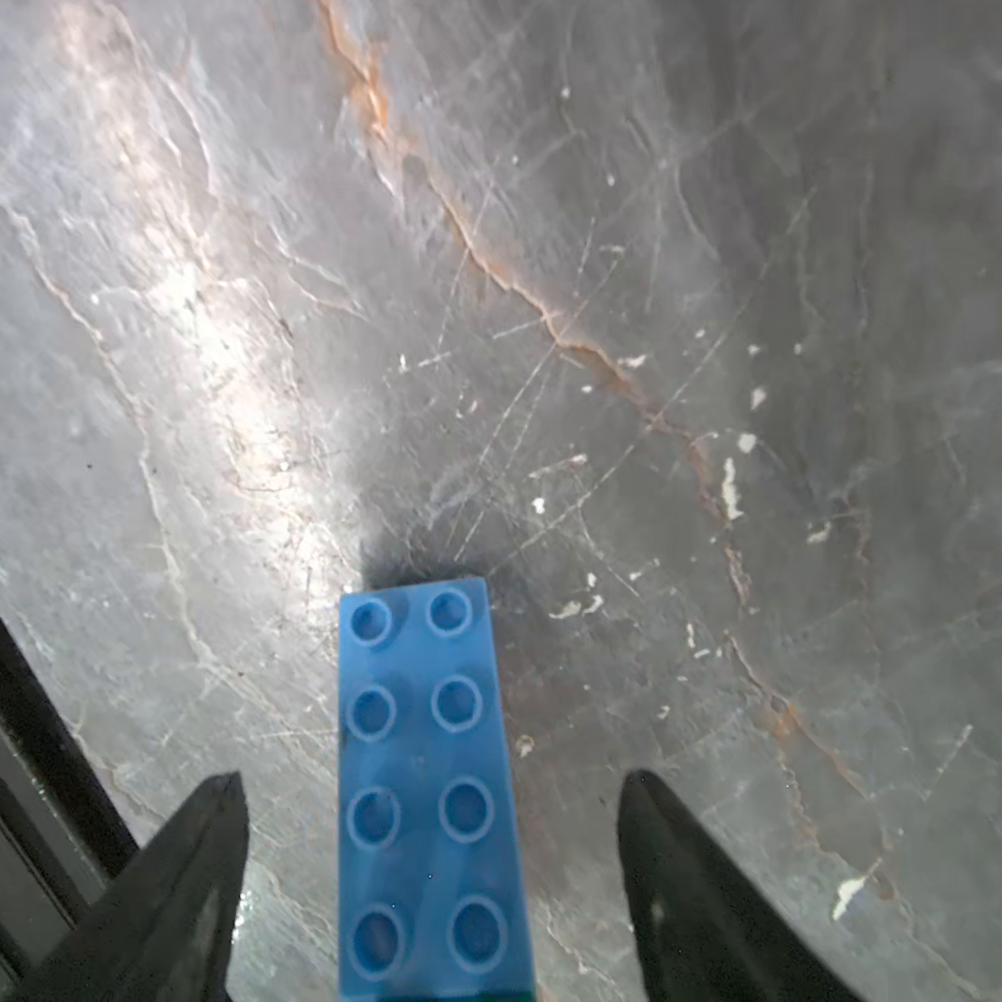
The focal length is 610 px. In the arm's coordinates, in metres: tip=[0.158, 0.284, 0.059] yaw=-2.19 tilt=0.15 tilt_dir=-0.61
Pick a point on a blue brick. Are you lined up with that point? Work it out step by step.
Blue brick: pixel (424, 763)
Going straight down, the gripper lands at: (433, 733)
Gap right in the image: about -0.002 m
Gap up in the image: about -0.004 m
Image right, in the arm's axes = (cos(yaw), sin(yaw)) = (cos(-2.19), sin(-2.19)) = (-0.580, -0.814)
Image up, in the arm's axes = (-sin(yaw), cos(yaw)) = (0.814, -0.580)
Move = gap right * image right + gap up * image up = -0.002 * (-0.580, -0.814) + (-0.004) * (0.814, -0.580) = (-0.002, 0.004) m
Goal = tip + move = (0.158, 0.284) + (-0.002, 0.004) = (0.156, 0.288) m
Distance to move = sqrt((-0.002)^2 + 0.004^2) = 0.004 m
Lined up (within 0.02 m)? 0.004 < 0.02, so yes
